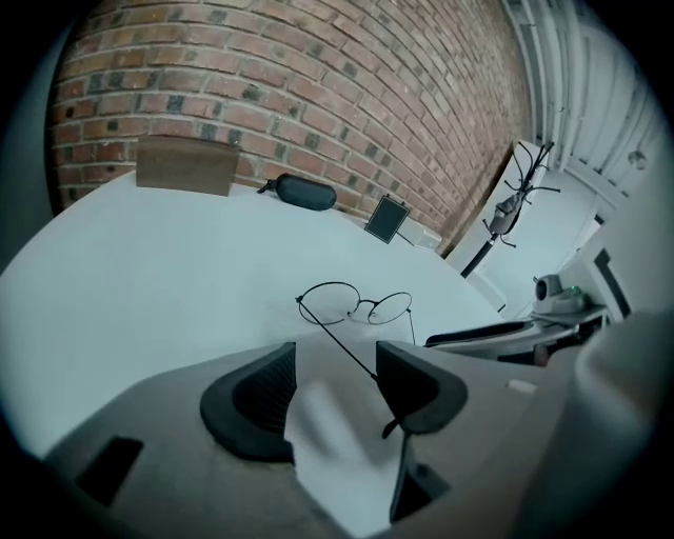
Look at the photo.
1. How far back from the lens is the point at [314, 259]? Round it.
Close to 24 cm.
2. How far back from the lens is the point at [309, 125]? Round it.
Close to 33 cm.
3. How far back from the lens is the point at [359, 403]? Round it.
Close to 11 cm.
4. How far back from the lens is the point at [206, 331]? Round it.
Close to 10 cm.
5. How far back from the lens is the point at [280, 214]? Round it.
Close to 31 cm.
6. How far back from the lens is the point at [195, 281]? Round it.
Close to 12 cm.
